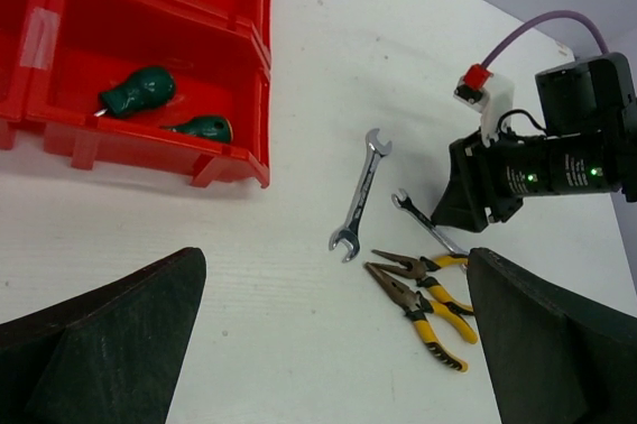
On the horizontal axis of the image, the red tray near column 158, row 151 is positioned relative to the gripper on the left.
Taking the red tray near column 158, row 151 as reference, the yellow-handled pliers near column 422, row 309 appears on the right side in the photo.
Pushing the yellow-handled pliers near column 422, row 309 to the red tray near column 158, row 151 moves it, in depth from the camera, closer
